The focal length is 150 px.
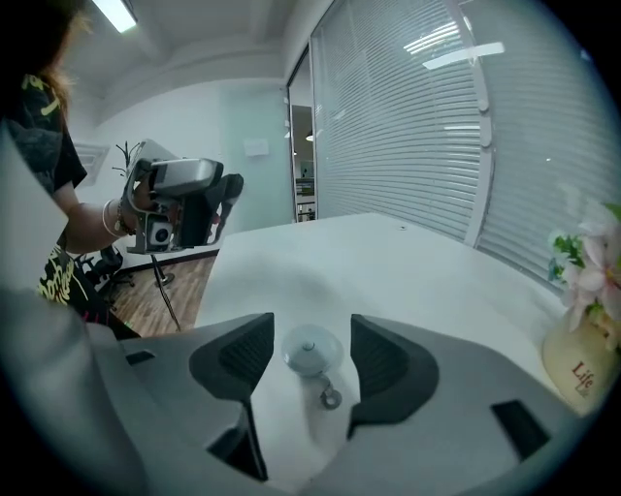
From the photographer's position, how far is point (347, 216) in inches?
21.37

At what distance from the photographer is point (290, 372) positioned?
0.100m

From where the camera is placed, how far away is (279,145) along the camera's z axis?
5.179ft

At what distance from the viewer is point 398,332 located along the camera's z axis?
60 mm

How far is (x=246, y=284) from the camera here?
21.0 centimetres

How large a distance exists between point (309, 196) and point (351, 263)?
6.806ft

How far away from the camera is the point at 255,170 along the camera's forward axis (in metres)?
1.607

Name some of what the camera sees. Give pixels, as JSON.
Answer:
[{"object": "small metal ring", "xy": [332, 395]}]

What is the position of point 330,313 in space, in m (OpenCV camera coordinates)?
(0.022, 0.079, 0.159)

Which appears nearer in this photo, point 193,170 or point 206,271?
point 193,170

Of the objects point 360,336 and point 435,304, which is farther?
point 435,304

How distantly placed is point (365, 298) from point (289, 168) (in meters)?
1.898

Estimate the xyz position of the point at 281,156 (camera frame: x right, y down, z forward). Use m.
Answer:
(-0.366, -1.099, 1.637)

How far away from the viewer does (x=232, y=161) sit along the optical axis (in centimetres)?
147.7

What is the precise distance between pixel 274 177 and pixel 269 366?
1910 millimetres

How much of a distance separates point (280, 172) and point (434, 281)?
189.2 cm

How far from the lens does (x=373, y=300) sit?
0.170m

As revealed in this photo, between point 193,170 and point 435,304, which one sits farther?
point 435,304
